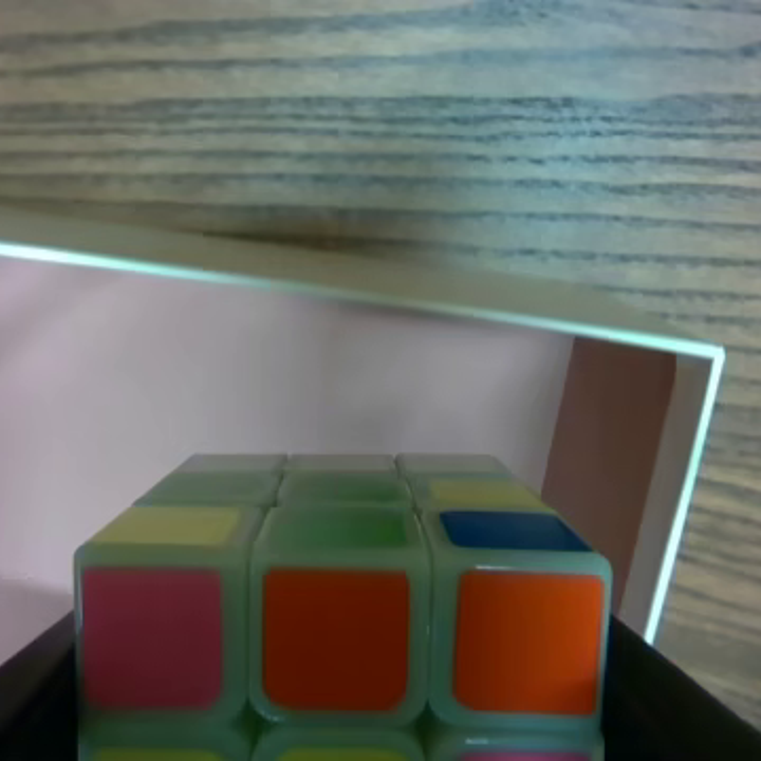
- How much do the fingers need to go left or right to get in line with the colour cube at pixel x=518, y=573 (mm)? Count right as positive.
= 19
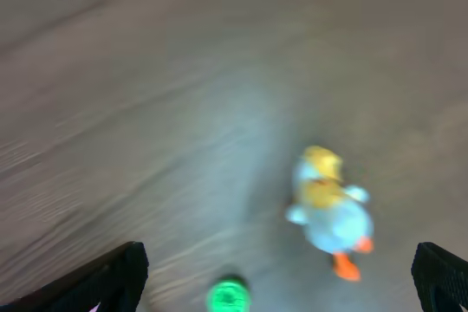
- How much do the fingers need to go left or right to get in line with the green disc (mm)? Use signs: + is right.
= -62
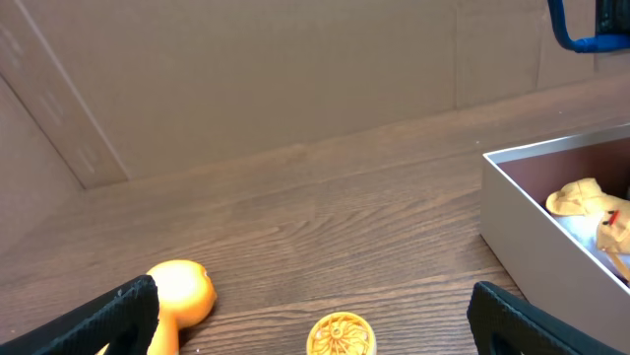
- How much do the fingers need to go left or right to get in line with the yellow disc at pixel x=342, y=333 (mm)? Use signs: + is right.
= 19
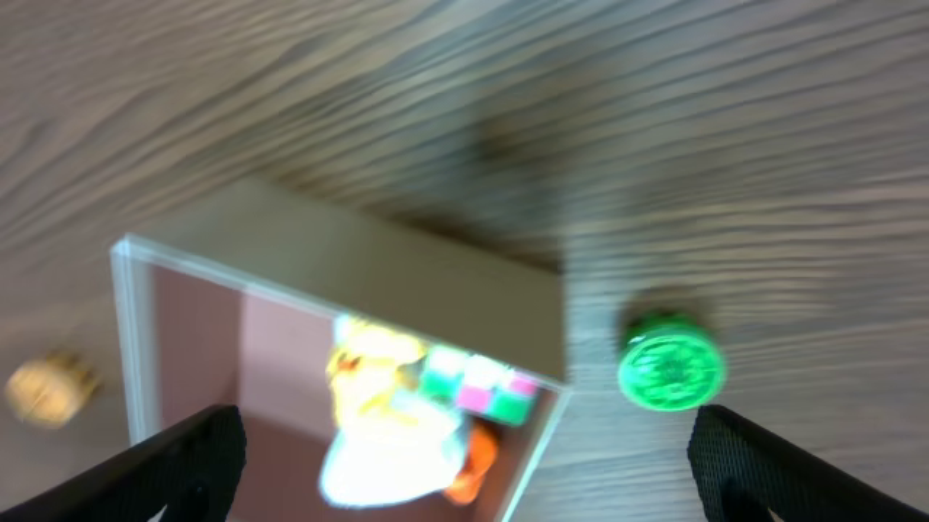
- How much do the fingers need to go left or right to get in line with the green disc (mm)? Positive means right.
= 110
